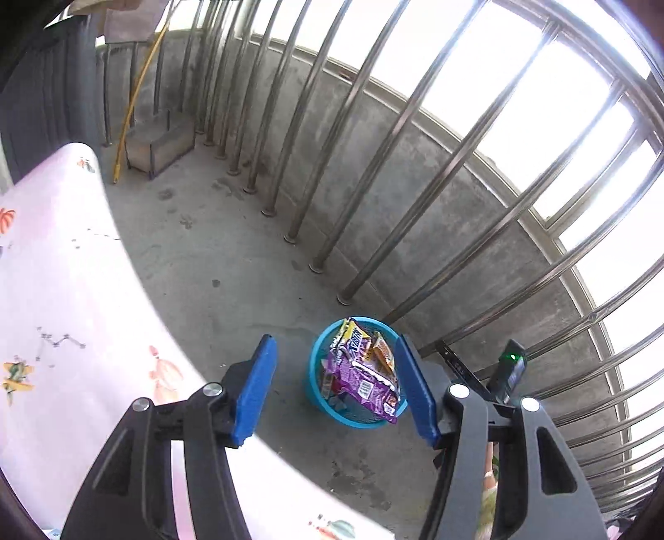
Question: Find a blue plastic basket and give the pixel.
Answer: (x=316, y=395)

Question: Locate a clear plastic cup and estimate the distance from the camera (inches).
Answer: Clear plastic cup not visible.

Question: Which sits closer to the camera, point (x=491, y=229) or point (x=506, y=314), in this frame?
Answer: point (x=491, y=229)

Question: Give me the range from the camera to the packet located at (x=384, y=353). [inches] Just the number.
Answer: 20.0

Question: Would the purple bag be more than 40 inches from the camera in this shot? Yes or no?
Answer: No.

